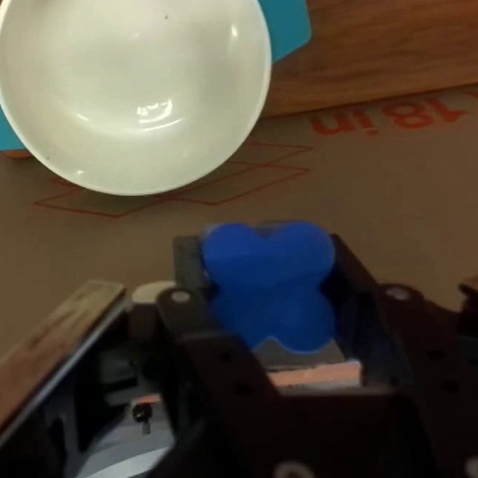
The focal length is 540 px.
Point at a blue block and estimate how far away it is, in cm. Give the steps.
Location: (269, 286)
Edge pixels: (268, 225), (268, 339)
Apparent span = 339 − 225 = 114 px
Actual span ≈ 3.3 cm
Distance = focal length × actual span ÷ apparent span = 540 × 3.3 ÷ 114 = 15.6 cm
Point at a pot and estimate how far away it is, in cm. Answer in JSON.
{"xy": [138, 75], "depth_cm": 28.2}
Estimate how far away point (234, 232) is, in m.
0.15
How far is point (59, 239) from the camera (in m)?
0.26
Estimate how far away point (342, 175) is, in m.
0.26
